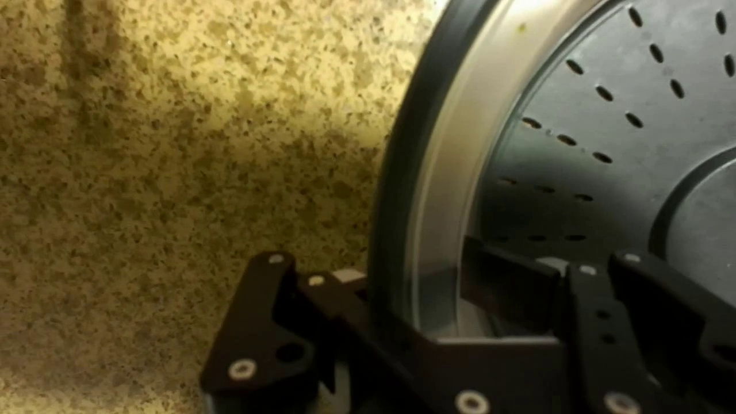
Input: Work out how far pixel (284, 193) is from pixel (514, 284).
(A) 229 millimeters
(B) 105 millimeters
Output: B
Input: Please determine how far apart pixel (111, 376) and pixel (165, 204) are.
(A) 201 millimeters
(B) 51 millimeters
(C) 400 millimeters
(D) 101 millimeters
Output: D
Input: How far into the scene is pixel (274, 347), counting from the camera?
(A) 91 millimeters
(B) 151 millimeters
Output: A
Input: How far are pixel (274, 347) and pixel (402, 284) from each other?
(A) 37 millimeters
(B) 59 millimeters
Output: A
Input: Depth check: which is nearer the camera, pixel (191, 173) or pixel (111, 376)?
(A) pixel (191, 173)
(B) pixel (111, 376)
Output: A
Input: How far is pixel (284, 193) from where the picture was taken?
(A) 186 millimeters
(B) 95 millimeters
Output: A
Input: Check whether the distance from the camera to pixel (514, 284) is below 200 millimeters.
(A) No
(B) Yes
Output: B
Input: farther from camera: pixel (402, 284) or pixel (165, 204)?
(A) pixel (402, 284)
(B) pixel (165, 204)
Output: B
